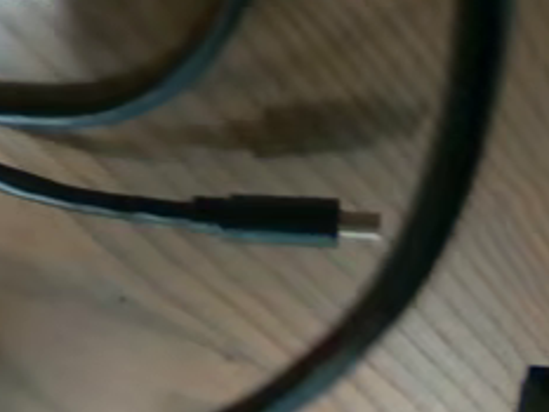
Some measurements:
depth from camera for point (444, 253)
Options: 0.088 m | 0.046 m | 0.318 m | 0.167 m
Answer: 0.167 m
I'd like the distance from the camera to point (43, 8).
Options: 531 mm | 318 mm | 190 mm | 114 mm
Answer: 114 mm
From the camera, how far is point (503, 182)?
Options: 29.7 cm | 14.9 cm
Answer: 14.9 cm
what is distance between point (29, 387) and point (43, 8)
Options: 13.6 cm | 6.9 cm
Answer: 13.6 cm
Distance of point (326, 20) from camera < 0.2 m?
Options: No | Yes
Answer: Yes
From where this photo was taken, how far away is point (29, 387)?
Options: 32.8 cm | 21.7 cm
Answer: 21.7 cm
